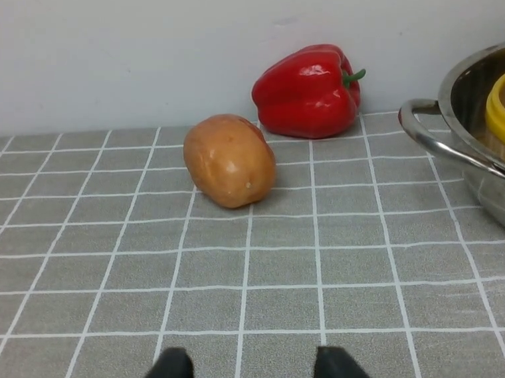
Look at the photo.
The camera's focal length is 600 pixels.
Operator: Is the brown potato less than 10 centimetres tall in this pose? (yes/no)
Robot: Yes.
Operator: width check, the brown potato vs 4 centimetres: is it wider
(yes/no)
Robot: Yes.
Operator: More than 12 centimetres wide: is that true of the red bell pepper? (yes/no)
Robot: No.
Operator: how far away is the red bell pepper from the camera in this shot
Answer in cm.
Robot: 49
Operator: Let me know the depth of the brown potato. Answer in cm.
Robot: 42
